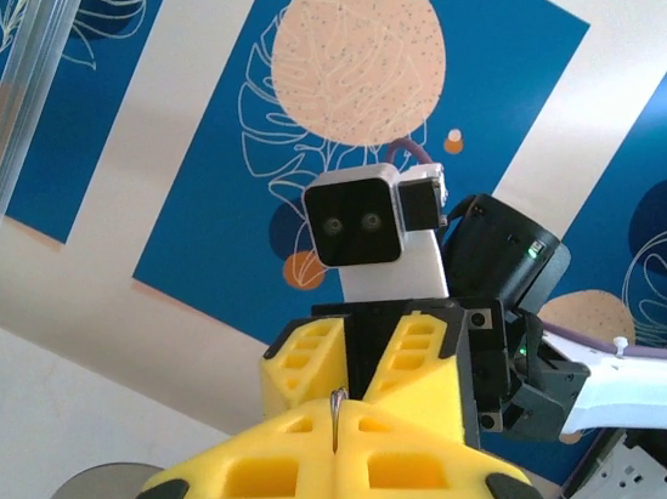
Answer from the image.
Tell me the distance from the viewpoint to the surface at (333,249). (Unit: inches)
That's 8.8in.
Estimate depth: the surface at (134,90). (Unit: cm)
66.3cm or so.
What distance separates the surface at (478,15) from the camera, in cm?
Depth: 63.5cm.
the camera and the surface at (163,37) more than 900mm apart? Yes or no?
no
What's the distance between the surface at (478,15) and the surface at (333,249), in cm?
The distance is about 55.2cm.
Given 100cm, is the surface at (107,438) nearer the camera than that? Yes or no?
yes
